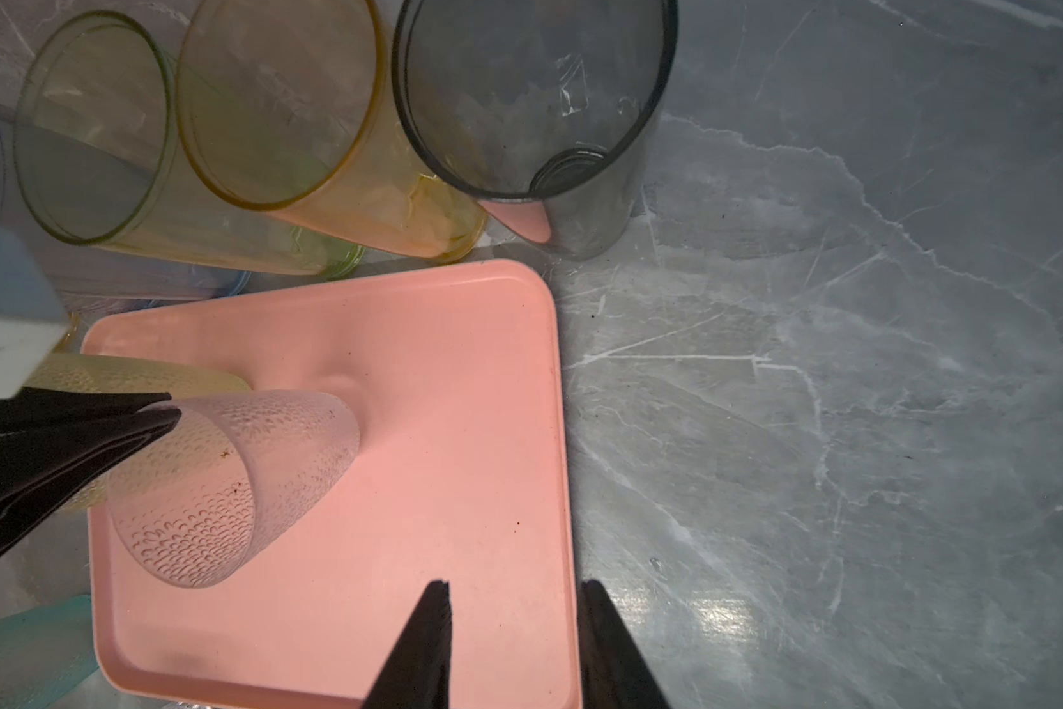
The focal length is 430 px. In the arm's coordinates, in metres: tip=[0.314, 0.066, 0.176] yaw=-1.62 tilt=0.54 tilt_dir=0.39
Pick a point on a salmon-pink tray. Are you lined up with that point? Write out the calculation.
Salmon-pink tray: at (421, 384)
Where the gripper would land: (593, 460)
Error right in the picture: about -0.110 m
Error up in the picture: about 0.041 m
Picture right, in the arm's axes = (cos(yaw), sin(yaw)) = (cos(-1.62), sin(-1.62)) = (-0.049, -0.999)
Picture up, in the arm's axes = (-sin(yaw), cos(yaw)) = (0.999, -0.049)
Move = error right * picture right + error up * picture up = -0.110 * (-0.049, -0.999) + 0.041 * (0.999, -0.049) = (0.046, 0.108) m
Goal = tip + move = (0.314, 0.066) + (0.046, 0.108) = (0.360, 0.174) m
Distance to move = sqrt(0.046^2 + 0.108^2) = 0.117 m
Lined up (within 0.02 m)? 0.117 >= 0.02, so no
